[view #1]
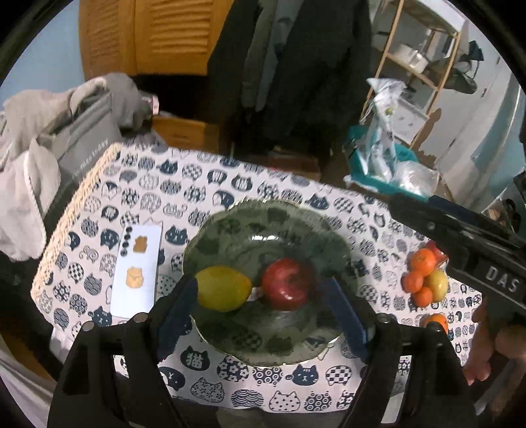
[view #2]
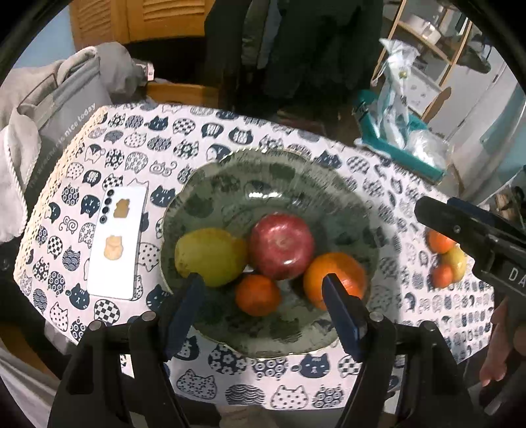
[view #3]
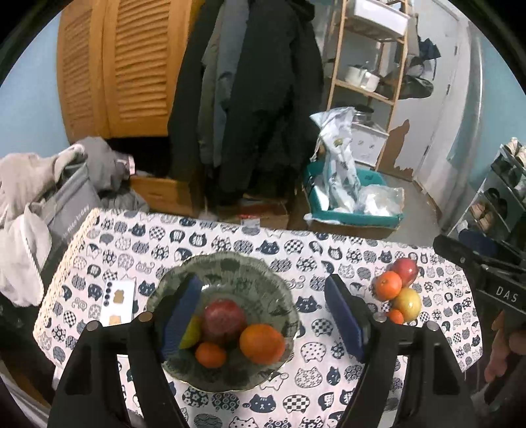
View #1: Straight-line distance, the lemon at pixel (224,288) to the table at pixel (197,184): eight inches.
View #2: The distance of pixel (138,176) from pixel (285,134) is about ten inches.
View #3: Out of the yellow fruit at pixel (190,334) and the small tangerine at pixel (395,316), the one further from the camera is the small tangerine.
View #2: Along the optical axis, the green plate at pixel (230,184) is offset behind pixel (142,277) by three inches.
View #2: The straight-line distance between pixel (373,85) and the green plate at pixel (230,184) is eighteen inches.
